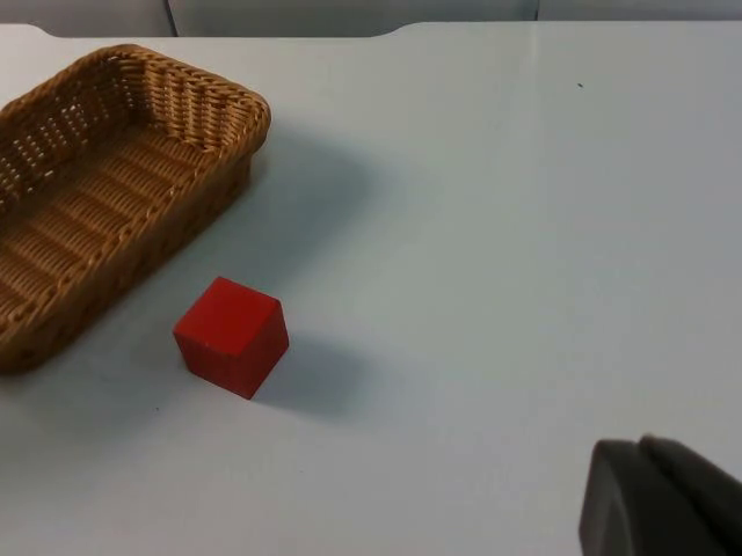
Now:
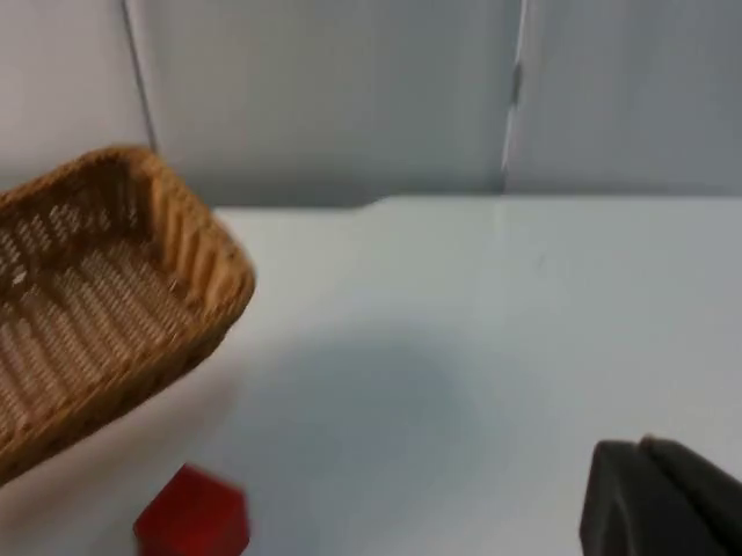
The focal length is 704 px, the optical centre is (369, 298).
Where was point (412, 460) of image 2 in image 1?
[445, 274]
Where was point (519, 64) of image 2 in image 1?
out of view
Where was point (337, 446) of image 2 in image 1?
[370, 261]
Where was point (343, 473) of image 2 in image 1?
[376, 286]
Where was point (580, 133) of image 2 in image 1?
out of view
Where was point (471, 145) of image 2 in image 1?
out of view
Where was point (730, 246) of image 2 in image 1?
out of view
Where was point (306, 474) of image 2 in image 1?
[339, 287]
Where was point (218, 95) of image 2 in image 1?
out of view
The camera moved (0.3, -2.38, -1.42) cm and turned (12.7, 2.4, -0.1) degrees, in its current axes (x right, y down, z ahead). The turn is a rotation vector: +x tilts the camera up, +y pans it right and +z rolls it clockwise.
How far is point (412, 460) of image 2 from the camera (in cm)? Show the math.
Same point in image 1: (445, 274)
Lens distortion: small
Without the rotation = (445, 274) rotated by (-12.7, -2.4, 0.1) degrees = (416, 432)
Disparity in y = 432 - 460 = -28 px
Pixels from centre = 432 - 298 = 134 px
Depth = (focal length · move down - pixels from centre · move ahead) / disparity = (704 · (-2.38) - 134 · (-1.42)) / (-28) = (-1675.52 - (-190.28)) / (-28) = -1485.24 / (-28) = 53.0 cm
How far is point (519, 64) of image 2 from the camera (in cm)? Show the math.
Same point in image 1: out of view, so can't triangulate
Depth ≈ 74.2 cm
